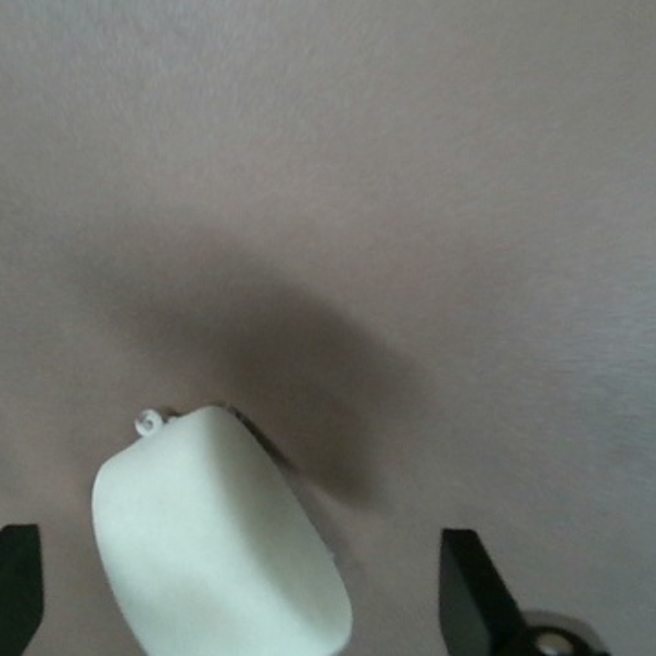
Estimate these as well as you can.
Which direction and how far sideways to align the fingertips with the white earbud case located at column 218, row 579? (in mm) Answer in a sentence.
It's 3mm left.
please estimate depth for the white earbud case located at column 218, row 579
(in mm) Tell me briefly.
144mm from the camera.
